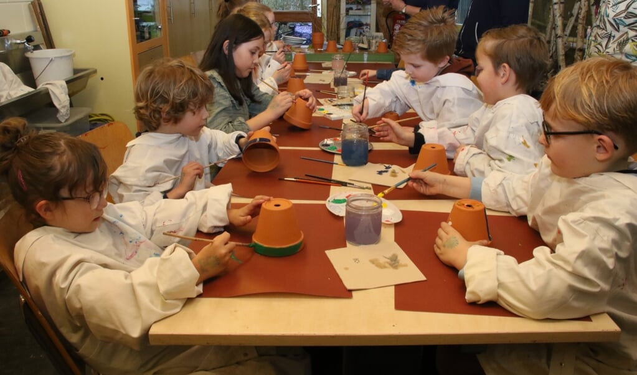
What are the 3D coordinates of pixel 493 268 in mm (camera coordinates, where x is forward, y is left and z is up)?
(998, -360, -166)

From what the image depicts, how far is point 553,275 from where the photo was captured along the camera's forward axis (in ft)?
3.14

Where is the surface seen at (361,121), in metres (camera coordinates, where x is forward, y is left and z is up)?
(2.31, -0.20, 0.32)

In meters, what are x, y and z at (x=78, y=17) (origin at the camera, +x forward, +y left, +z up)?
(3.58, 1.77, 1.25)

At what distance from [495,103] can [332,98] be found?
4.03ft

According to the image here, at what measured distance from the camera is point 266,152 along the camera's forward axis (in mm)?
1678

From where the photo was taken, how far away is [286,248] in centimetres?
112

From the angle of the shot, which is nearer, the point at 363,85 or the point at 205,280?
the point at 205,280

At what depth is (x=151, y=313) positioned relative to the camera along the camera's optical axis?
3.08 ft

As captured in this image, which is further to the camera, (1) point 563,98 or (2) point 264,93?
(2) point 264,93

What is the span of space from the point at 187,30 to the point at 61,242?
5.28m

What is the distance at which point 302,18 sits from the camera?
6.10 m

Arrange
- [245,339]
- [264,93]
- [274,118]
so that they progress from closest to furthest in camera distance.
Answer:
[245,339], [274,118], [264,93]

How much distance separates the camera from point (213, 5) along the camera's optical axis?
7133mm

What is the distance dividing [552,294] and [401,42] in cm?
163

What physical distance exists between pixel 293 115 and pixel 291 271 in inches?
49.1

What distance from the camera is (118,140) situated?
2.04 m

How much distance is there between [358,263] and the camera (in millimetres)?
1105

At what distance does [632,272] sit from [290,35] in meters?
5.49

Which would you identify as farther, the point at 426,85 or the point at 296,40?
the point at 296,40

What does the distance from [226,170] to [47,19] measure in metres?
2.73

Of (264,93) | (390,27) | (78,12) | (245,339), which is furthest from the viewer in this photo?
(390,27)

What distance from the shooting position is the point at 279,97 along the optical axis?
2203 mm
